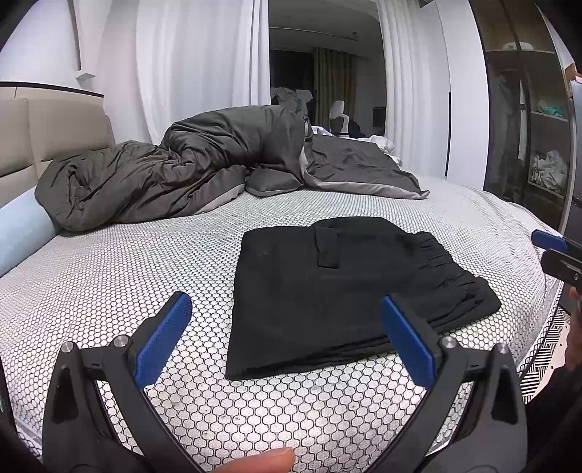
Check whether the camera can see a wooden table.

No.

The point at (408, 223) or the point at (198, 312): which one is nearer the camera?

point at (198, 312)

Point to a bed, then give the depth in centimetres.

(109, 277), 31.3 cm

